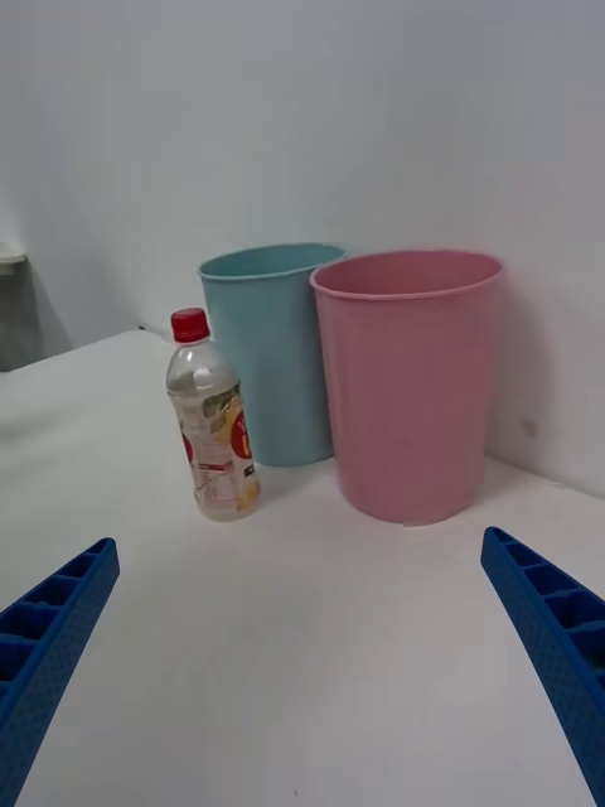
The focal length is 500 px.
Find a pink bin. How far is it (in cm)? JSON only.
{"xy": [405, 378], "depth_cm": 39.8}
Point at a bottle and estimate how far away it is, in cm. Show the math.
Pixel: (213, 435)
Opposite edges: (177, 423), (241, 406)
Span in the image = √((241 − 177)² + (423 − 406)²) = 66 px
Actual span ≈ 6.0 cm
Depth = focal length × actual span ÷ span in the image = 500 × 6.0 ÷ 66 = 45.5 cm
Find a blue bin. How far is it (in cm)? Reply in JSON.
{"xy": [274, 354], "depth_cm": 50.5}
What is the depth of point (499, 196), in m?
0.429
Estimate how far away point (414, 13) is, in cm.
41.8
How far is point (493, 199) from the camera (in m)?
0.434
